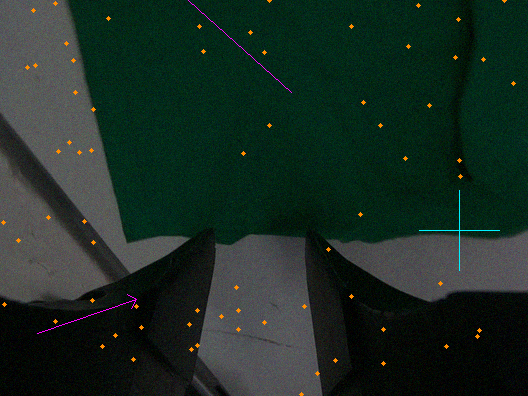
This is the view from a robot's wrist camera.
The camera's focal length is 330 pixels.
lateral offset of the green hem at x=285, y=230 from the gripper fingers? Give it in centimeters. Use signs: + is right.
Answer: +1.5
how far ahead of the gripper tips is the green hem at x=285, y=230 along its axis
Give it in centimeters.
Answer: 5.0
